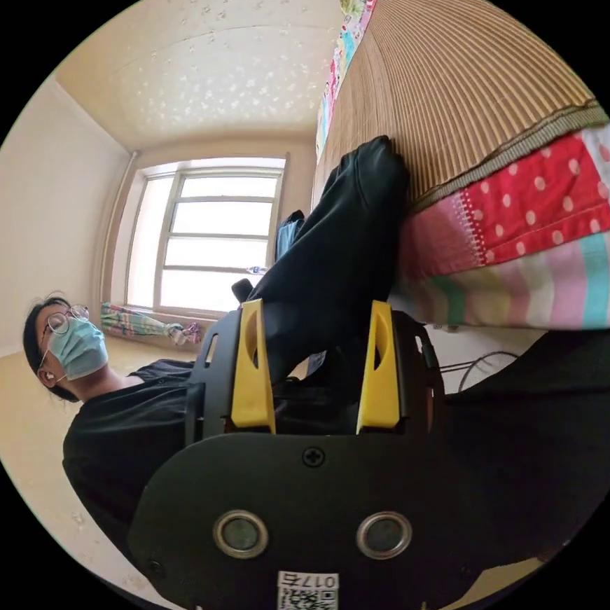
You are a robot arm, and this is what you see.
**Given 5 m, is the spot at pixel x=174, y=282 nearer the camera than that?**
Yes.

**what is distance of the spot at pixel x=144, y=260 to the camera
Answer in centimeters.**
227.6

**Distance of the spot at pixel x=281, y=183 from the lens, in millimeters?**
2062

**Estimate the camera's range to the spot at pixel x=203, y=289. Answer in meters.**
2.310

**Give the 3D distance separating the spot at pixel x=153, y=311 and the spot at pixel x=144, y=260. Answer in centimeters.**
78.6

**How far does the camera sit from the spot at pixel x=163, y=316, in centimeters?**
208.3

